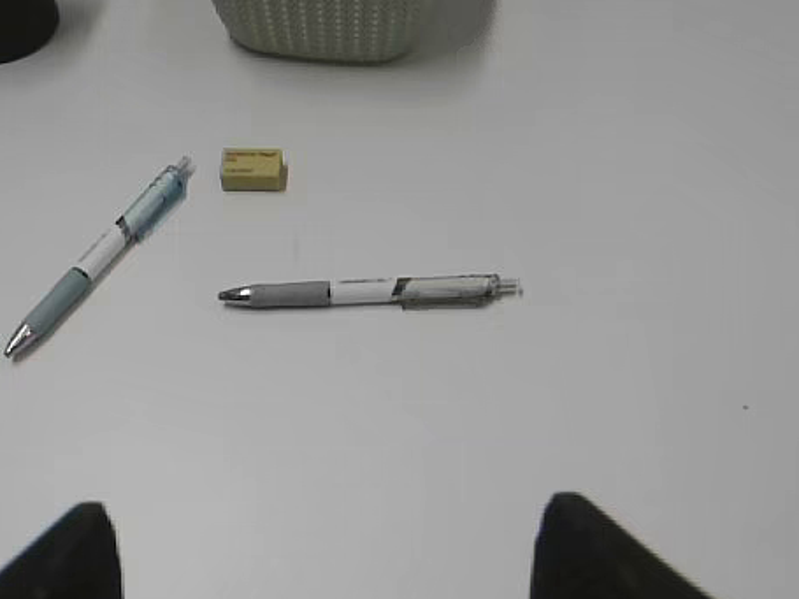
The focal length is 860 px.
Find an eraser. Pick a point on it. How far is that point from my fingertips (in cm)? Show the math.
Where the fingertips would meet: pixel (330, 566), depth ≈ 12.1 cm
Eraser: pixel (251, 171), depth ≈ 45.4 cm
Ahead = object depth - fingertip depth = 45.4 - 12.1 = 33.3 cm
Right of the fingertips ≈ -4.5 cm
Down from the fingertips ≈ -13.8 cm
Total distance = √(ahead² + right² + down²) = √(33.3² + (-4.5)² + (-13.8)²) = 36.3 cm
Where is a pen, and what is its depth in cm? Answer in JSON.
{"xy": [165, 190], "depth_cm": 45.1}
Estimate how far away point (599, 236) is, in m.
0.439
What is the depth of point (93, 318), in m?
0.415
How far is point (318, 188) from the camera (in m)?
0.460
